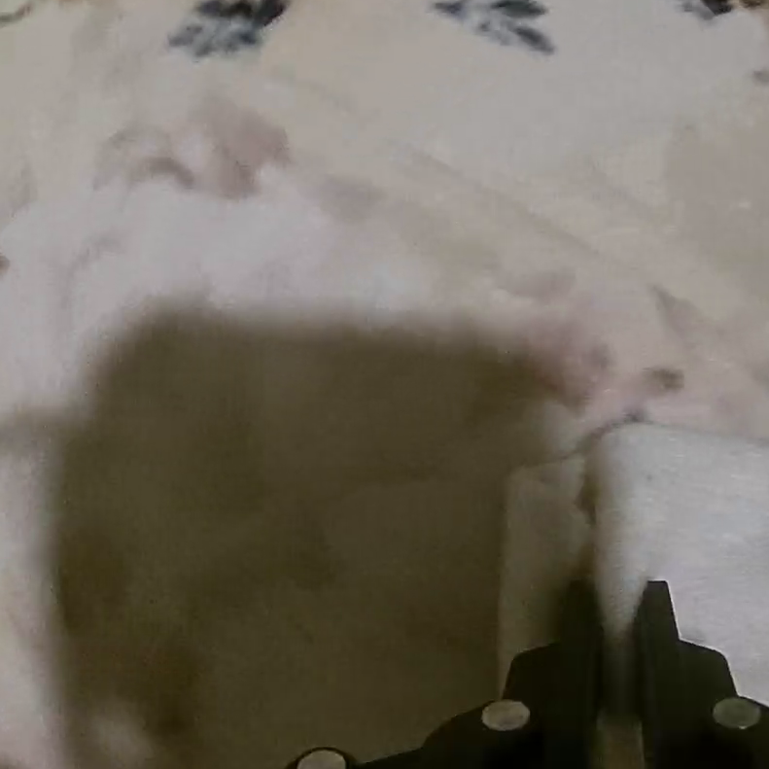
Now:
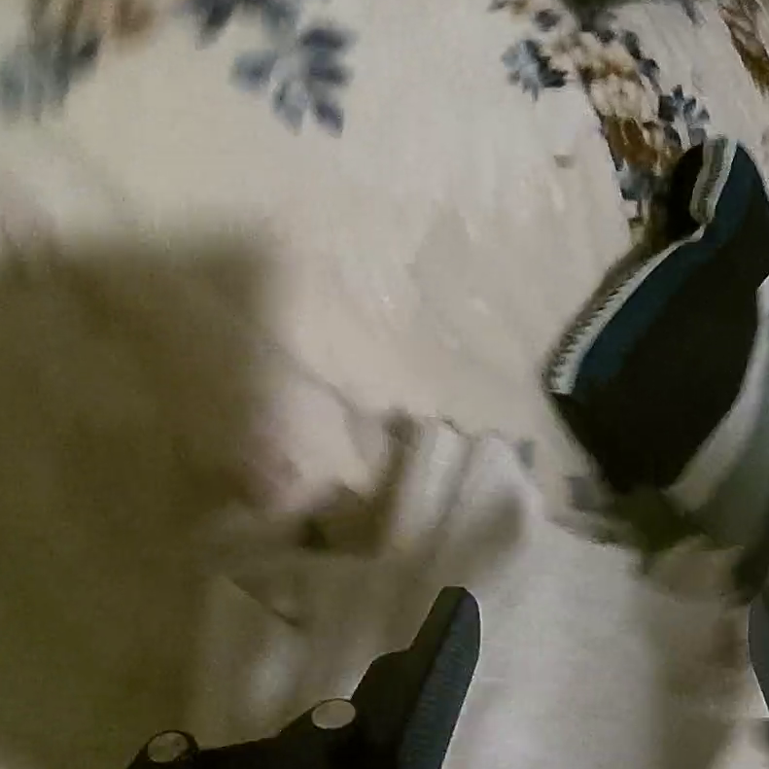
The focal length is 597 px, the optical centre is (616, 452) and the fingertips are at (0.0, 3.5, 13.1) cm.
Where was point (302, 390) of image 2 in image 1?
[600, 275]
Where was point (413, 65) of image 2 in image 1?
[590, 0]
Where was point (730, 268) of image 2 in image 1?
out of view
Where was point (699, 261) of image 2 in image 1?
out of view
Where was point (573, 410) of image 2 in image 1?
out of view
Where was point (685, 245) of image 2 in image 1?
out of view
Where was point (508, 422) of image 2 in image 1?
out of view
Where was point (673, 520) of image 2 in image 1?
out of view
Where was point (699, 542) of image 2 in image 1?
out of view
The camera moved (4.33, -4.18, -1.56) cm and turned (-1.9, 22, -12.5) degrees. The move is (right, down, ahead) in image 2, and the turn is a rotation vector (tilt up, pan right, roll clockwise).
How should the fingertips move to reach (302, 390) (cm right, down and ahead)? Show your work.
Same point in image 1: (600, 275)
Lens distortion: noticeable, but triangulation still works here
Without the rotation = (600, 275) rotated by (1.9, -22, 12.5) degrees = (403, 213)
Parallax in y = 213 - 390 = -177 px
Pixels from centre = 213 - 452 = -239 px
Depth = (focal length * move down - pixels from centre * move ahead) / parallax = (597 * (-4.18) - (-239) * (-1.56)) / (-177) = (-2495.46 - 372.84) / (-177) = -2868.3 / (-177) = 16.2 cm
Right of the camera ~ -9.5 cm
Down from the camera ~ -1.9 cm
Offset = (right, down, depth) - fingertips = (-9.5, -1.9, 16.2) - (0.0, 3.5, 13.1) = (-9.5, -5.4, 3.1) cm
Between the fingers? no
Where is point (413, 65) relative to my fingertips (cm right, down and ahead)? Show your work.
Same point in image 1: (590, 0)
Lens distortion: too large to triangulate
Depth ~ 19.6 cm
Right of the camera ~ -8.3 cm
Down from the camera ~ -15.8 cm
Offset = (right, down, depth) - fingertips = (-8.3, -15.8, 19.6) - (0.0, 3.5, 13.1) = (-8.3, -19.3, 6.5) cm
Between the fingers? no
